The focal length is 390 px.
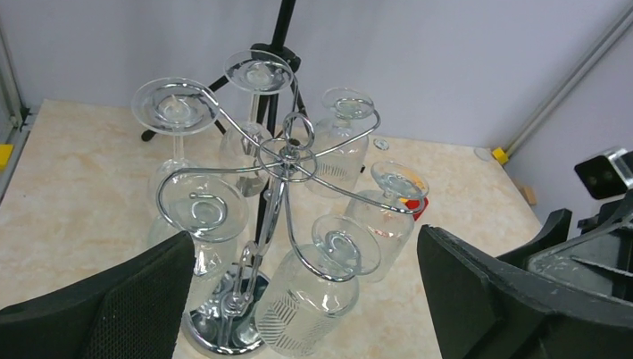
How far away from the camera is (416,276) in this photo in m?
0.719

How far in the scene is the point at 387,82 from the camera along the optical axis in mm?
880

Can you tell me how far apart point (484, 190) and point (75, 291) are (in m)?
1.008

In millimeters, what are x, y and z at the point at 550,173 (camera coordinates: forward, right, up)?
(1011, 612, 15)

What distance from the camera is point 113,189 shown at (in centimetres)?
64.4

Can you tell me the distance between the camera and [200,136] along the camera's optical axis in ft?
2.601

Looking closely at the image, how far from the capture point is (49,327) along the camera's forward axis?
6.3 cm

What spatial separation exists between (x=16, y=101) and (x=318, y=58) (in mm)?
579

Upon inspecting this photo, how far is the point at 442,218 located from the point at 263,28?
542mm

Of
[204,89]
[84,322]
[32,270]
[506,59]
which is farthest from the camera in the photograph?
[506,59]

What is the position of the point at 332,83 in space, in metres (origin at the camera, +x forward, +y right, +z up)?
(0.853, 0.035, 0.210)

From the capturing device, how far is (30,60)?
676mm

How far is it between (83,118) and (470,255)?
80.2 centimetres

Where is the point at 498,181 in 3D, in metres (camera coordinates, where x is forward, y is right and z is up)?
(1.018, 0.479, -0.006)

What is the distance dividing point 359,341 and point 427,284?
50.6 cm

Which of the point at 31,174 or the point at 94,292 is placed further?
the point at 31,174

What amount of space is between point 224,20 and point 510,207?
78.1cm

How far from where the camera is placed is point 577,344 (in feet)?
0.203

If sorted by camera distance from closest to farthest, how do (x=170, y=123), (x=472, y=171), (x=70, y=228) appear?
(x=170, y=123) < (x=70, y=228) < (x=472, y=171)

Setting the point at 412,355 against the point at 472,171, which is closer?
the point at 412,355

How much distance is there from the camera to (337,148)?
35.6 centimetres

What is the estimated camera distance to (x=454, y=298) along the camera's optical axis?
11.3 centimetres

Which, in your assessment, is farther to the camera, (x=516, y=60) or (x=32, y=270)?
(x=516, y=60)
